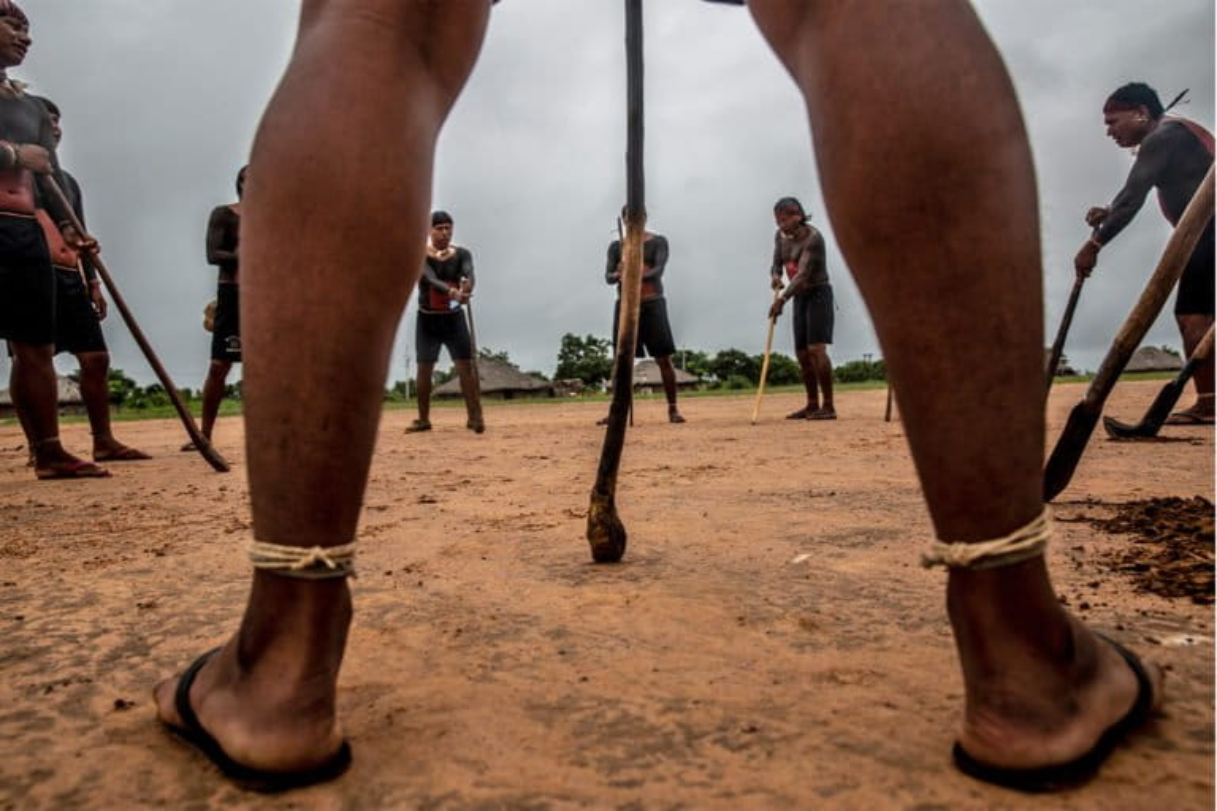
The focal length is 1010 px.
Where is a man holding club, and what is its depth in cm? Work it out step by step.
Location: (83, 316)
Edges: (38, 97), (108, 461)
Apparent size = sqrt((108 - 38)^2 + (461 - 97)^2) = 371 px
True size: about 168.0 cm
Depth = focal length * true size / apparent size = 1010 * 168.0 / 371 = 457.4 cm
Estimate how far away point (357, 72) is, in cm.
139.1
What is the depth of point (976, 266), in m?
1.288
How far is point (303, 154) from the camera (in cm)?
136.4
